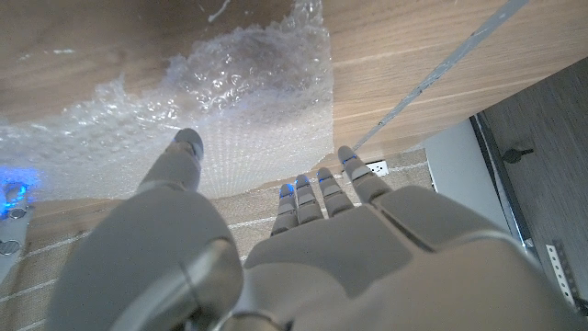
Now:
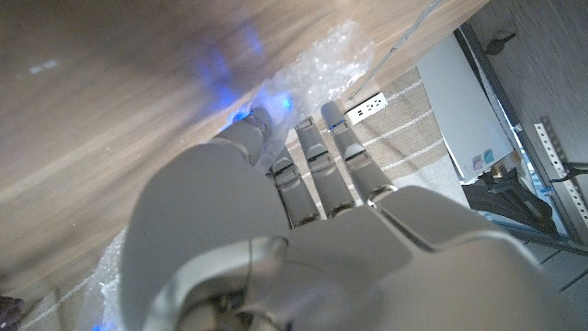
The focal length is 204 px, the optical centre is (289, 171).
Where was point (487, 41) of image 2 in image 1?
[504, 149]
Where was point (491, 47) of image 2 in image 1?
[508, 155]
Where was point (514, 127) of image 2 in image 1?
[525, 240]
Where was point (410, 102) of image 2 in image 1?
[412, 179]
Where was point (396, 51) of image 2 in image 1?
[385, 126]
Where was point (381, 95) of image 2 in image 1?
[384, 163]
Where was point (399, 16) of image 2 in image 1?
[374, 96]
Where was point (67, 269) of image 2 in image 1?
[43, 223]
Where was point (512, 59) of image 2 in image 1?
[528, 172]
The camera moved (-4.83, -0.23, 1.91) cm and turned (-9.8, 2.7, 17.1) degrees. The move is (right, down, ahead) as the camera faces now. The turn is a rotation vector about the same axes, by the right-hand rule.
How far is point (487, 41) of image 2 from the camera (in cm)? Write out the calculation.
Same point in image 1: (504, 149)
Lens distortion: small, but non-square pixels can throw off triangulation
Depth by eye ≈ 135.4 cm
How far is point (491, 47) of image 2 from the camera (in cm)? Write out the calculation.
Same point in image 1: (508, 155)
Lens distortion: small, but non-square pixels can throw off triangulation
Depth by eye ≈ 134.2 cm
